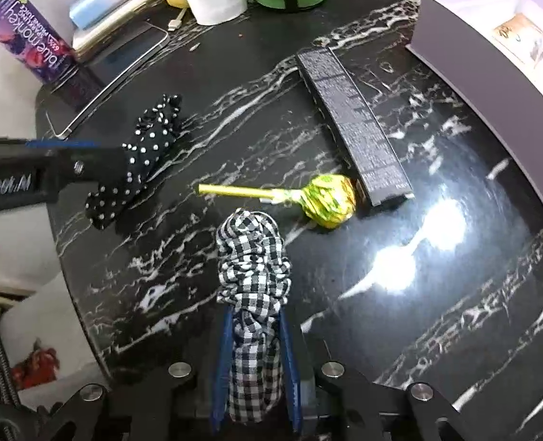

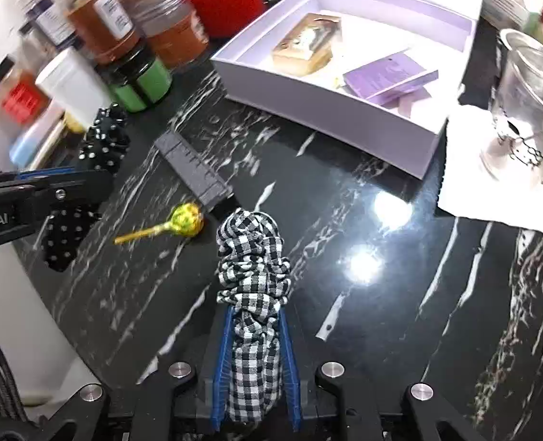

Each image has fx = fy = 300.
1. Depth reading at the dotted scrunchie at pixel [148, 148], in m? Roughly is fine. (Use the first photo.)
0.17
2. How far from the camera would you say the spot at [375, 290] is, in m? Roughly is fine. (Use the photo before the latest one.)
0.14
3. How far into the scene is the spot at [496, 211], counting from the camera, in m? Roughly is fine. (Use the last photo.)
0.20
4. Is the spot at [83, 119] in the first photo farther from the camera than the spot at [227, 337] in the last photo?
yes
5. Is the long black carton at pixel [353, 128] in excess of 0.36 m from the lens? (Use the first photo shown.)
no
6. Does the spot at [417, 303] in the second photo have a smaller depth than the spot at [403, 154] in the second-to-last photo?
no
